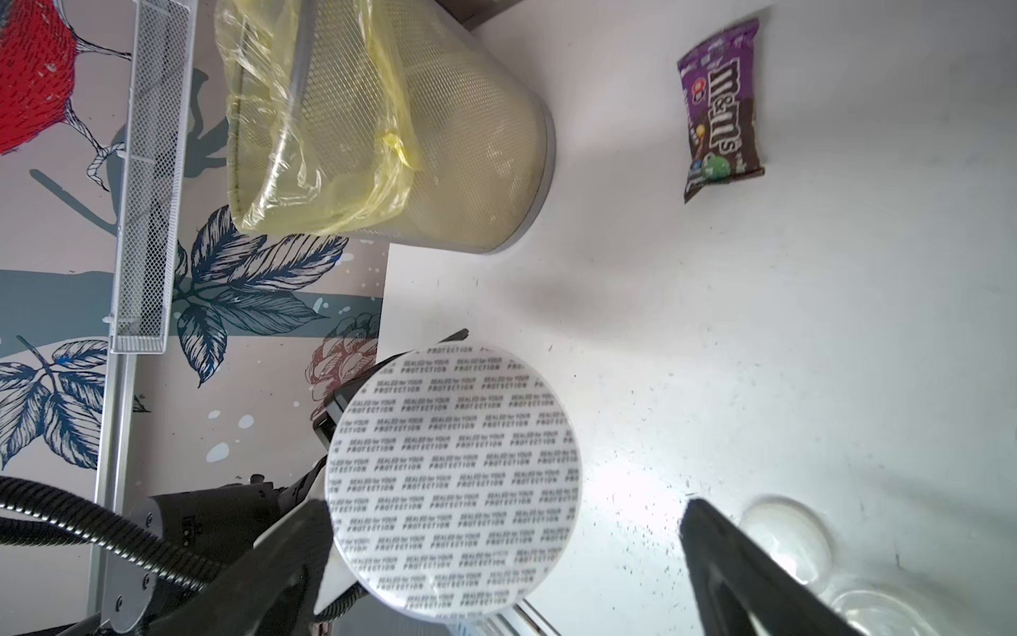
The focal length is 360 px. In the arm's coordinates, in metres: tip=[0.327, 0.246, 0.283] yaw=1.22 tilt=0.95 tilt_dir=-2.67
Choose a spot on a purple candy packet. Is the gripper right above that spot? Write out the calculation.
Purple candy packet: pixel (721, 109)
Going straight down, the gripper lands at: (570, 491)
Gap right in the picture ~ 0.000 m
Gap up in the picture ~ 0.226 m
Picture right, in the arm's axes = (cos(yaw), sin(yaw)) = (cos(1.22), sin(1.22)) = (0.344, 0.939)
Picture up, in the arm's axes = (-sin(yaw), cos(yaw)) = (-0.939, 0.344)
Move = gap right * picture right + gap up * picture up = 0.000 * (0.344, 0.939) + 0.226 * (-0.939, 0.344) = (-0.212, 0.078) m
New position = tip + move = (0.327, 0.246) + (-0.212, 0.078) = (0.115, 0.324) m
Length of the move = sqrt((-0.212)**2 + 0.078**2) = 0.226 m
Lined up (within 0.02 m)? 0.226 >= 0.02, so no
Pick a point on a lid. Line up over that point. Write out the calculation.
Lid: pixel (454, 476)
Going straight down, the gripper lands at: (570, 491)
Gap right in the picture ~ -0.026 m
Gap up in the picture ~ 0.004 m
Picture right, in the arm's axes = (cos(yaw), sin(yaw)) = (cos(1.22), sin(1.22)) = (0.344, 0.939)
Picture up, in the arm's axes = (-sin(yaw), cos(yaw)) = (-0.939, 0.344)
Move = gap right * picture right + gap up * picture up = -0.026 * (0.344, 0.939) + 0.004 * (-0.939, 0.344) = (-0.013, -0.023) m
New position = tip + move = (0.327, 0.246) + (-0.013, -0.023) = (0.314, 0.223) m
Length of the move = sqrt((-0.013)**2 + (-0.023)**2) = 0.026 m
Lined up before the move (within 0.02 m)? 0.026 >= 0.02, so no
